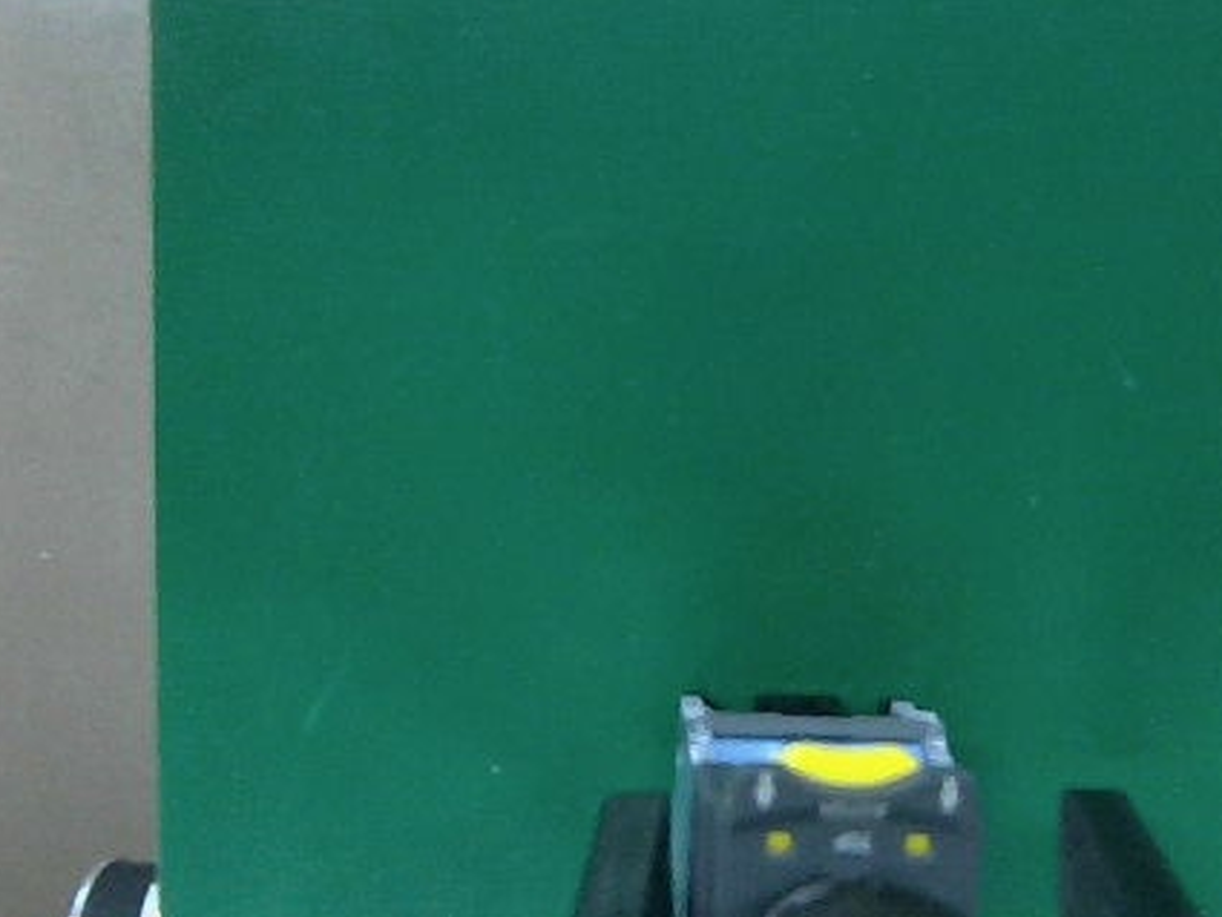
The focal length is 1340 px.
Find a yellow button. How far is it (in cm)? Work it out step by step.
Position in the image: (838, 766)
Endpoints: (783, 763), (918, 769)
Size in the image = sqrt((918 - 783)^2 + (769 - 763)^2) = 135 px
Actual size ≈ 1.4 cm
Depth = focal length * actual size / size in the image = 1340 * 1.4 / 135 = 13.9 cm
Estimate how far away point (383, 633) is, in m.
0.162
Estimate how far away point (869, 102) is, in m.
0.158
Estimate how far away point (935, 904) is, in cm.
12.9
